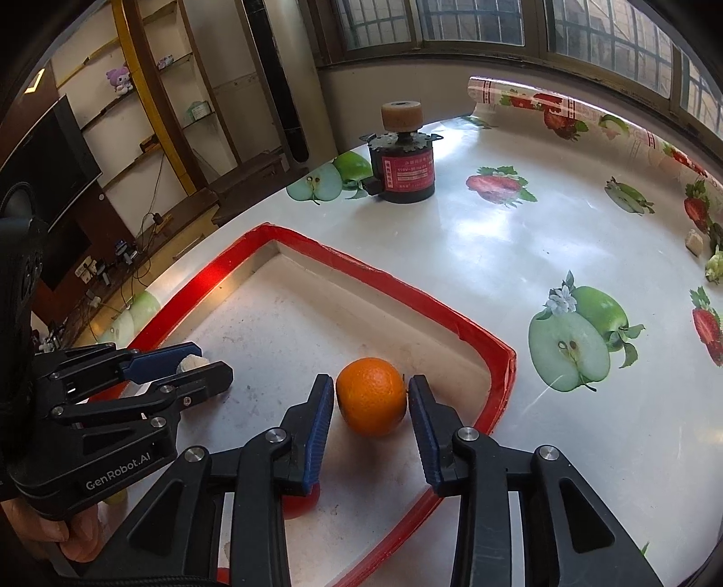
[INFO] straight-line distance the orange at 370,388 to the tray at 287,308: 10 cm
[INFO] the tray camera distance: 18 cm
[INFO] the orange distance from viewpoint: 10 cm
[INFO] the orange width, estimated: 3 cm
